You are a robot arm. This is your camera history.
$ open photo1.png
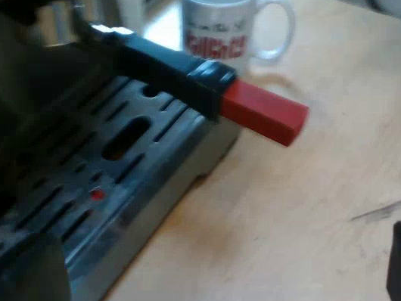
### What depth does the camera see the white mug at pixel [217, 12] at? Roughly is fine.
~44 cm

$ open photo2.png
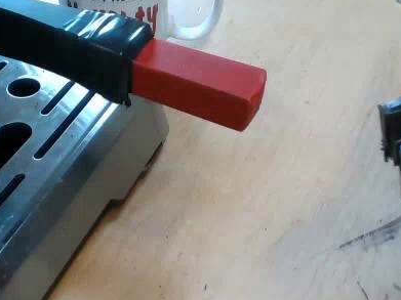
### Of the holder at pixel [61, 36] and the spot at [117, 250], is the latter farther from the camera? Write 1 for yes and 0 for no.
1

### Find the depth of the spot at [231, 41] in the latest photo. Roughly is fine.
~52 cm

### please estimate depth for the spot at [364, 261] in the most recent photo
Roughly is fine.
~35 cm

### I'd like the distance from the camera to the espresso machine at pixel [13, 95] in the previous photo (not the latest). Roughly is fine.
~35 cm

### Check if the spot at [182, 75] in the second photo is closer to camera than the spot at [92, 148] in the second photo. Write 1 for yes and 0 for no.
1

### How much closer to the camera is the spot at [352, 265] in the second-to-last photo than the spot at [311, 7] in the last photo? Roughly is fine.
21 cm

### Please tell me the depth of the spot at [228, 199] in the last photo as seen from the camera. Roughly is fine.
~38 cm

